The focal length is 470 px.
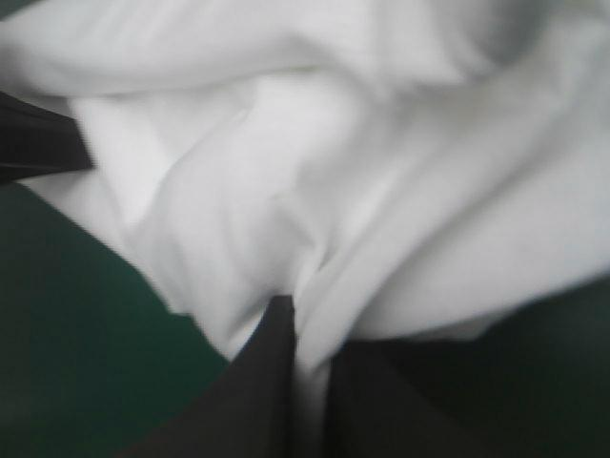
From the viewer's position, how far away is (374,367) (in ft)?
0.279

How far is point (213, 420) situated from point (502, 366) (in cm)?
7.8

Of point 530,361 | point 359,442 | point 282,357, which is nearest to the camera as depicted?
point 359,442

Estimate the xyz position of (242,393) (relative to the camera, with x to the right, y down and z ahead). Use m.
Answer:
(-0.010, 0.030, 0.076)

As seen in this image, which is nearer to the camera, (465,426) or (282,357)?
(282,357)

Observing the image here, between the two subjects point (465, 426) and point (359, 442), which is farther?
point (465, 426)

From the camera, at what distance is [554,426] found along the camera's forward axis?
108 mm

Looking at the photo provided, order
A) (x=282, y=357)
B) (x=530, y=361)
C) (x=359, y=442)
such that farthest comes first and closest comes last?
(x=530, y=361) > (x=282, y=357) > (x=359, y=442)

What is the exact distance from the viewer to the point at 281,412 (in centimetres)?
7.5

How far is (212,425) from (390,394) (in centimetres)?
2.9

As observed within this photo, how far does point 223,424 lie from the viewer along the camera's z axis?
6.7 cm

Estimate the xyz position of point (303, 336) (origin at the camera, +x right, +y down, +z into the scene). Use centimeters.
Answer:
(0.0, 2.7, 9.9)

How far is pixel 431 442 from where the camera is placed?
63mm

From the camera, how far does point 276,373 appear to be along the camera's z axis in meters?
0.082

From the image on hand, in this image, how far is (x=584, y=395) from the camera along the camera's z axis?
104mm

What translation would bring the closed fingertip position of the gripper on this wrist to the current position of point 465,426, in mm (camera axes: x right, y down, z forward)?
(40, 24, -2)

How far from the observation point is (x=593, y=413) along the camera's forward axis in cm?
10.3

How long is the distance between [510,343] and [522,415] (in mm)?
16

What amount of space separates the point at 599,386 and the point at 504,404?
2.2cm

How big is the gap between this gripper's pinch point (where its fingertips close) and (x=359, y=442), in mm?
60

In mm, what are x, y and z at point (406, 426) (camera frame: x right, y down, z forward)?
(14, 31, 67)

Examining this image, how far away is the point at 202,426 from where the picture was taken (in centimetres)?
6.6

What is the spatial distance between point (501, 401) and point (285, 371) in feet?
0.203
